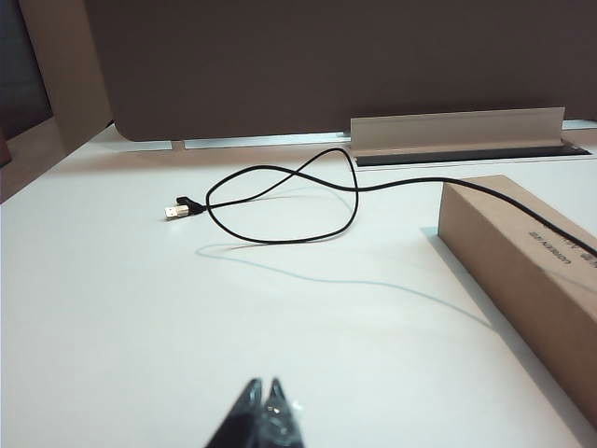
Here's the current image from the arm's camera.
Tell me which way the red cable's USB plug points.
The cable with the USB plug is black, not red, and its plug points to the left.
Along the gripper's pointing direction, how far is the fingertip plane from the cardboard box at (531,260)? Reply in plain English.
The gripper's remaining advance to be level with the cardboard box at (531,260) is 19.3 cm.
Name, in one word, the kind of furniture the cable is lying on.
Table
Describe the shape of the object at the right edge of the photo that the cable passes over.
a long rectangular box
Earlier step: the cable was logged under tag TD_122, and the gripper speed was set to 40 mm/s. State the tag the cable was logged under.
TD_122
